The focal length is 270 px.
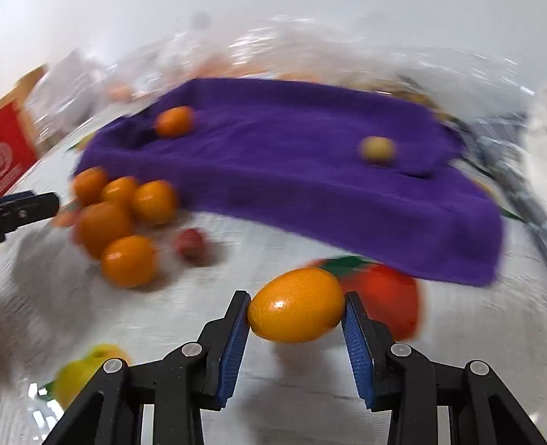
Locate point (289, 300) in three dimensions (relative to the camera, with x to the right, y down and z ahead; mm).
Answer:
(6, 30, 100)

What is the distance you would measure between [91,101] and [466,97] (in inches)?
28.23

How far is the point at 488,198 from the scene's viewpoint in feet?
0.469

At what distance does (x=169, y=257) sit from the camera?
0.171 metres

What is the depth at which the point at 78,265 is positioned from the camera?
0.548 ft

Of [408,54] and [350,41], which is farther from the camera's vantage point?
[350,41]

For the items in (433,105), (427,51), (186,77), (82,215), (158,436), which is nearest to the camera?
(158,436)

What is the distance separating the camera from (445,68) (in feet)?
0.785

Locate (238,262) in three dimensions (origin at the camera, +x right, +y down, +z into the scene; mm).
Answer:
(-22, 25, 166)

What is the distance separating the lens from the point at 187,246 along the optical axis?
155 millimetres

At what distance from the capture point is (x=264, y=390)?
11.1 centimetres

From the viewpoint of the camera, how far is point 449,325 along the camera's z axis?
125mm

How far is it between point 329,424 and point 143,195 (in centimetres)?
18.2

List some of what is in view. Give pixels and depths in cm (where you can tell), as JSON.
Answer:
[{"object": "oval orange fruit", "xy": [296, 311], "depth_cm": 9.8}, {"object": "small yellowish fruit", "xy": [377, 149], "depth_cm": 21.8}, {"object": "purple towel", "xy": [291, 168]}]

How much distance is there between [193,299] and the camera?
5.87 inches

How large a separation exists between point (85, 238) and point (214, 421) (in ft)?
0.457

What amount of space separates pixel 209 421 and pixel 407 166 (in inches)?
9.45

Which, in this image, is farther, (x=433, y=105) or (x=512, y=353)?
(x=433, y=105)
